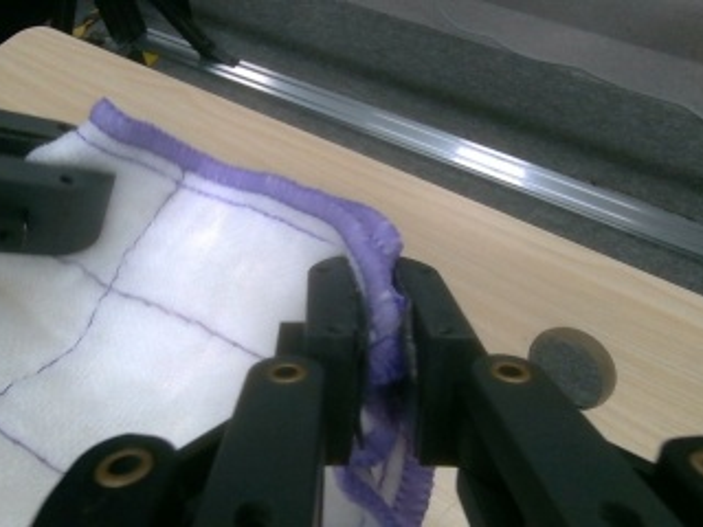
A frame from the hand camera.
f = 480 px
[request] Depth reading at the surface at <539, 361>?
[reply] 28.9 centimeters
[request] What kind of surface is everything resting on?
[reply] It is a light wood-grain tabletop.
[request] what depth is the point at <572, 365> at
[reply] 29.0 centimeters
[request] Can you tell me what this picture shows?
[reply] A black robotic gripper is pinching the edge of a white cloth with purple trim and stitching, with part of another dark gripper or tool at the left.
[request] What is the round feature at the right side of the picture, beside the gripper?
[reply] A round hole in the tabletop
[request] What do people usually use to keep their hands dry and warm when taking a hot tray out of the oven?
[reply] Oven mitts
